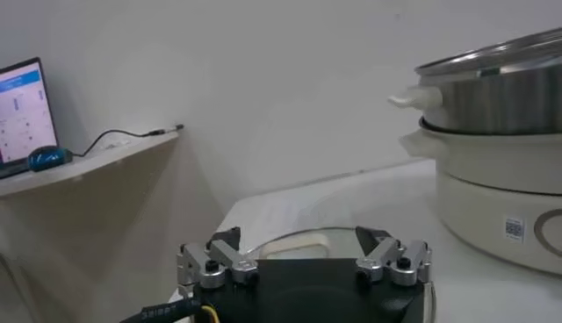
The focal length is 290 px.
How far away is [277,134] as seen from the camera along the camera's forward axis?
2.302ft

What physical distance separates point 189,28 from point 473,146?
62.6 centimetres

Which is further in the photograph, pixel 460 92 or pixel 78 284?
pixel 78 284

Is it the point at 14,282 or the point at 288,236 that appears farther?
the point at 14,282

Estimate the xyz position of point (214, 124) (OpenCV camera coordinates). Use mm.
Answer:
(-171, -99, 714)

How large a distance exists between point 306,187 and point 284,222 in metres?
0.171

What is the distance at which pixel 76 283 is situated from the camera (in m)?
0.918

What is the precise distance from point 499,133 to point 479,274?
0.490 feet

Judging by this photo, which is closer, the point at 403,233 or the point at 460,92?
the point at 460,92

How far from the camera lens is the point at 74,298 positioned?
3.083ft

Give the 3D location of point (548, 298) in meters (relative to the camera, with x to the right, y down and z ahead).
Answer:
(0.235, 0.119, 0.255)

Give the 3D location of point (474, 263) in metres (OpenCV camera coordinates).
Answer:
(0.212, 0.110, 0.317)

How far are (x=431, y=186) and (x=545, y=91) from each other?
0.327 meters

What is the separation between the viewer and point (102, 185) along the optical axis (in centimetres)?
80.5

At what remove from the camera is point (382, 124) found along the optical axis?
2.182 ft

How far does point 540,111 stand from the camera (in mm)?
234

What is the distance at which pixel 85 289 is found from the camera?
921 millimetres

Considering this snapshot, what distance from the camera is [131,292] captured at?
899 millimetres

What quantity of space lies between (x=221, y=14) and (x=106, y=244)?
73.1 cm

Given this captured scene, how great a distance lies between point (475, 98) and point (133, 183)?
0.800 metres

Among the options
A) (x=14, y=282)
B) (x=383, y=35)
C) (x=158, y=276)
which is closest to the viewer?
(x=383, y=35)

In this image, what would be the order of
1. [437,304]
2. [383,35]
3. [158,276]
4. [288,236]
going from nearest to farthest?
[437,304], [288,236], [383,35], [158,276]

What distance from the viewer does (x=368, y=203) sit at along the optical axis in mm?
533
